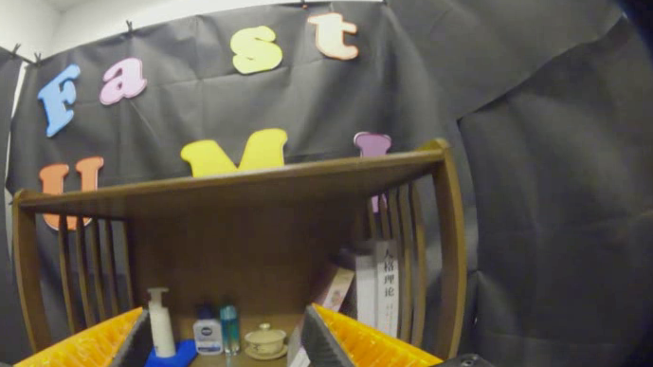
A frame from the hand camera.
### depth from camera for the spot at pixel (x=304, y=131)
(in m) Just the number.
0.920

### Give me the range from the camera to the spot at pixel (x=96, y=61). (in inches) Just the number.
36.5

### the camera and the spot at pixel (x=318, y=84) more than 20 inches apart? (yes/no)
yes

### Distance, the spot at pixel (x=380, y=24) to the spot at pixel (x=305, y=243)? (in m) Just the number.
0.999

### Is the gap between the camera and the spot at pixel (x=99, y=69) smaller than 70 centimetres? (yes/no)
no

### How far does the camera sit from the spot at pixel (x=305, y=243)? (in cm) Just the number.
63.1

